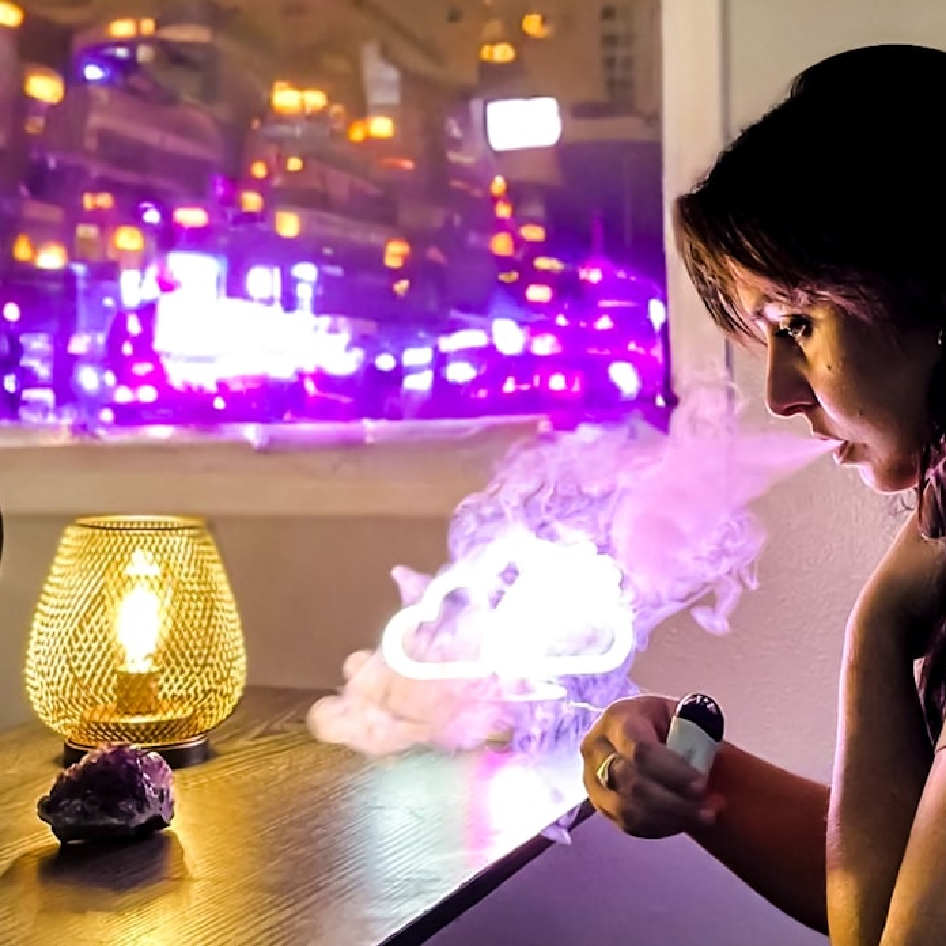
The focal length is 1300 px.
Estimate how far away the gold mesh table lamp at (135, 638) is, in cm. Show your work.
Endpoints: (174, 516), (174, 763)
True size ≈ 25.1 cm
Size in pixels = 763 - 516 = 247 px
Distance from the camera = focal length × true size / size in pixels = 1300 × 25.1 / 247 = 132.1 cm
